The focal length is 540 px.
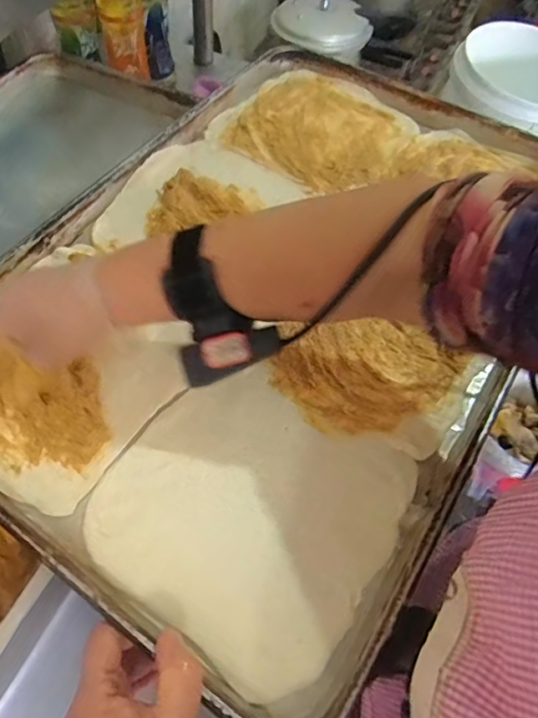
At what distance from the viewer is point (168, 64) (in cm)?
91.9

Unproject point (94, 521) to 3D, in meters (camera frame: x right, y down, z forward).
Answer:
(-0.119, 0.109, 0.362)

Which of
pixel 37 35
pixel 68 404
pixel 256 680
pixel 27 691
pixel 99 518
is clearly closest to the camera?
pixel 256 680

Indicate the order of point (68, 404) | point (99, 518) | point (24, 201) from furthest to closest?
point (24, 201) > point (68, 404) > point (99, 518)

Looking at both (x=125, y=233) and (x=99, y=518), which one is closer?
(x=99, y=518)

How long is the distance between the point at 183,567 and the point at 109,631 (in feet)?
0.190

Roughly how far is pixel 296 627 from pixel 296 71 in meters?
0.606

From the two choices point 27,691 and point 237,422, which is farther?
point 27,691

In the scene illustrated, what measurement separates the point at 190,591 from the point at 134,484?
79 millimetres

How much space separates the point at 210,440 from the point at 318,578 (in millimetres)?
120

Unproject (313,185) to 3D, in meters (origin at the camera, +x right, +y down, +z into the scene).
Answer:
(0.043, -0.179, 0.547)

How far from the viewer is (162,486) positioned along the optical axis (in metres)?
0.376

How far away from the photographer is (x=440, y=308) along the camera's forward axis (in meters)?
0.305

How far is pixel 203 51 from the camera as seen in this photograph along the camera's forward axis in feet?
3.186

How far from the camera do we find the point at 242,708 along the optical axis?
31.7 cm

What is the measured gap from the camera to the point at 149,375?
423mm

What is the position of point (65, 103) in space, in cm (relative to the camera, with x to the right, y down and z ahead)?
(-25.4, -31.7, 63.6)

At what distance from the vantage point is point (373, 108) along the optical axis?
0.633 meters

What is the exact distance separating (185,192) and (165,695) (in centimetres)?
41.0

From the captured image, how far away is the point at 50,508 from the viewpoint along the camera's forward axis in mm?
369

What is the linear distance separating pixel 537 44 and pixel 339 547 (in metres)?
1.434

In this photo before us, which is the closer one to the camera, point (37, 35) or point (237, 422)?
point (237, 422)

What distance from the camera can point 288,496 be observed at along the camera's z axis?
0.387 m
